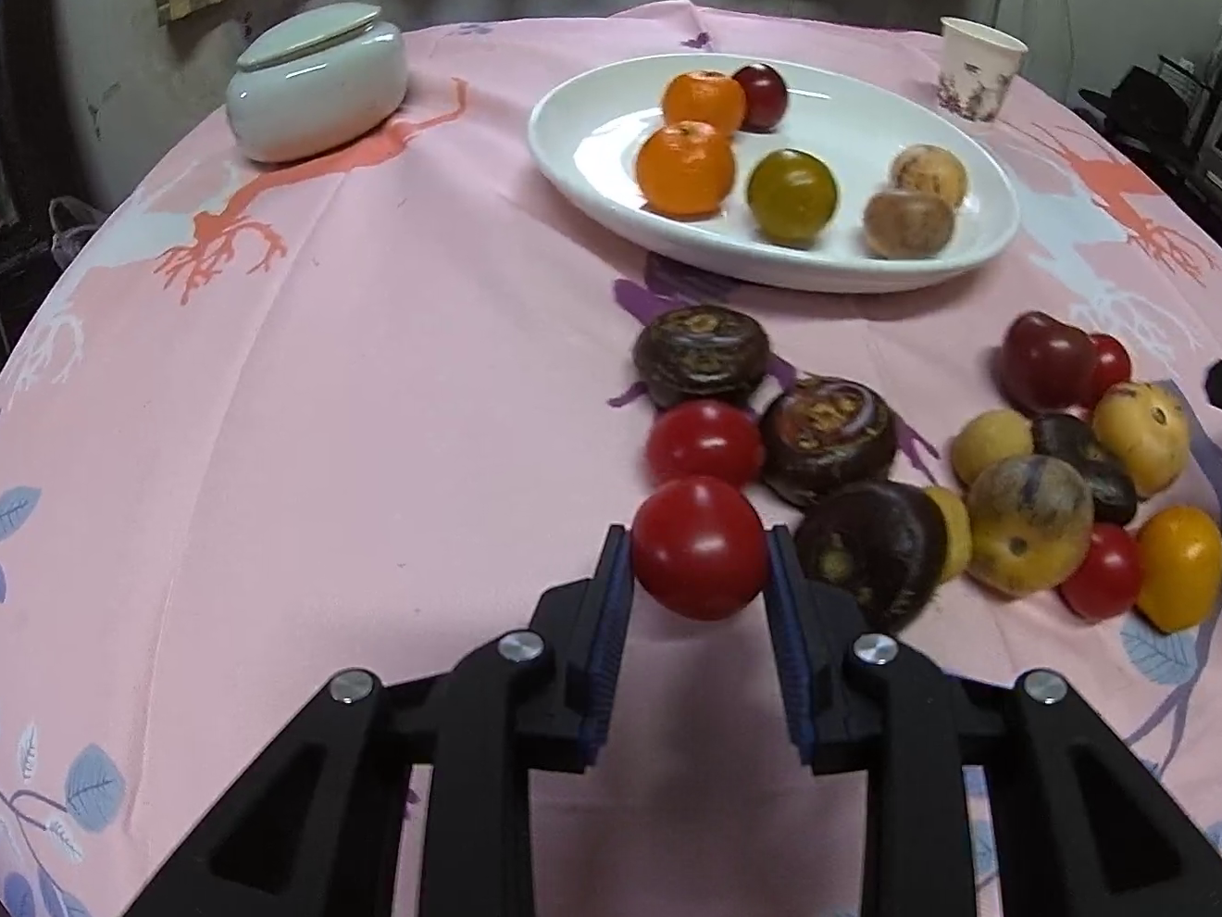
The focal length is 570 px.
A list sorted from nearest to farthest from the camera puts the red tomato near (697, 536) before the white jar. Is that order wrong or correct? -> correct
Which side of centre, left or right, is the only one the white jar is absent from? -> right
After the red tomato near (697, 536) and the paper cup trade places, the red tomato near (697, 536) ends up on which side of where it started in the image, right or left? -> right
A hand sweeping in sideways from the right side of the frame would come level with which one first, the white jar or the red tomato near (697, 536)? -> the red tomato
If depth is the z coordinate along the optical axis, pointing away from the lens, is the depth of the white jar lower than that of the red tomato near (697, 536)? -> no
